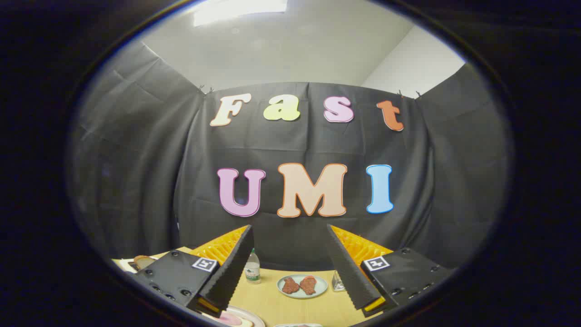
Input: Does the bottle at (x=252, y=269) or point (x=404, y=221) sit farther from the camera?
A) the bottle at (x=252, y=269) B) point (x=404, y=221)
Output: B
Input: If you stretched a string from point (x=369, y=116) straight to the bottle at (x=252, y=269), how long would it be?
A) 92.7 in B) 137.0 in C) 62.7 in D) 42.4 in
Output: D
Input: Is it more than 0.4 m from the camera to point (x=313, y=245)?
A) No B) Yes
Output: B
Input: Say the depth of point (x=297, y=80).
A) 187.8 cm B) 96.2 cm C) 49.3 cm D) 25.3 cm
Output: A
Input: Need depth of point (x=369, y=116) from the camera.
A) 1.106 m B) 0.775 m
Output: B
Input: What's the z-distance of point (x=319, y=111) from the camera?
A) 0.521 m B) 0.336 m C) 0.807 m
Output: C
